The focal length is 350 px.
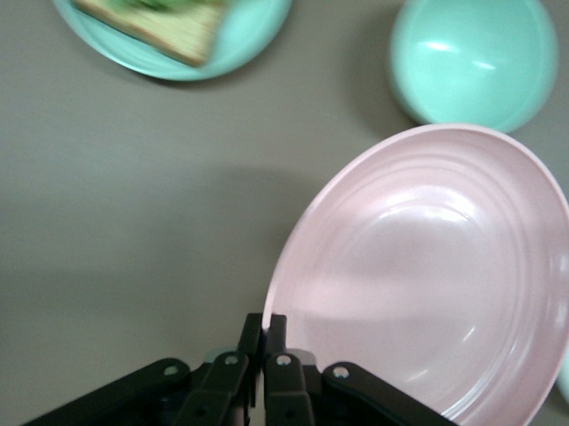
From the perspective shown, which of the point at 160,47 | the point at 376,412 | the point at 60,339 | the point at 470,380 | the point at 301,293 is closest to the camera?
the point at 376,412

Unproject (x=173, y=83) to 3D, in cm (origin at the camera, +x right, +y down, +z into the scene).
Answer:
(-10.4, -12.2, 31.3)

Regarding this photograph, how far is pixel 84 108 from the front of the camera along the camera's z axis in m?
0.307

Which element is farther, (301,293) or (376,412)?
(301,293)

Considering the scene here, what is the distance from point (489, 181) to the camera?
0.626 feet

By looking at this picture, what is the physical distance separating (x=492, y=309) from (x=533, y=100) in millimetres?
202

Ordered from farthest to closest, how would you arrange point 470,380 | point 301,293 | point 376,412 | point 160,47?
point 160,47 → point 470,380 → point 301,293 → point 376,412

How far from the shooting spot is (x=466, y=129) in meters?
0.168

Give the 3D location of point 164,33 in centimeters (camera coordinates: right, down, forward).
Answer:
(-10.3, -15.4, 28.7)

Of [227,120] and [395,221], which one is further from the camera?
[227,120]

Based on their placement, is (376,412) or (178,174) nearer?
(376,412)

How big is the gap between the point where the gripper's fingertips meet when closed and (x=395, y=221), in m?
0.097

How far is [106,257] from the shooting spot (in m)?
0.316

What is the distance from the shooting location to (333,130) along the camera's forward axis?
32.9cm

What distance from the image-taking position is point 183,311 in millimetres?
325

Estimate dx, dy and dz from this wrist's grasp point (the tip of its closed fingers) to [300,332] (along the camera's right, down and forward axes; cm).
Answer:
(1.8, 0.0, 2.1)

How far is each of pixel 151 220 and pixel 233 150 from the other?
100 millimetres

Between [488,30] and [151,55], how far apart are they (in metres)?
0.305

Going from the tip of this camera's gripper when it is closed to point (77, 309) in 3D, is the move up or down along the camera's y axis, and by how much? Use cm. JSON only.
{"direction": "down", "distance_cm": 2.3}

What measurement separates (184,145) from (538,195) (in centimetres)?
27.2

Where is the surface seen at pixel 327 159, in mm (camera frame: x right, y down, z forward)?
(39, -55, 330)

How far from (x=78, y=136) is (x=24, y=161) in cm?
5.2

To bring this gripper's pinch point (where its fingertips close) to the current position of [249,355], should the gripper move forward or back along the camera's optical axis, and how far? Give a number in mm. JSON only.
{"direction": "back", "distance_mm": 36}

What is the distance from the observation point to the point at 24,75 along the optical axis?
301 millimetres

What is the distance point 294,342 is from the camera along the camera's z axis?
0.600 ft

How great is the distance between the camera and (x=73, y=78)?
0.305m

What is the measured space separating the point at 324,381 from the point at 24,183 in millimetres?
326
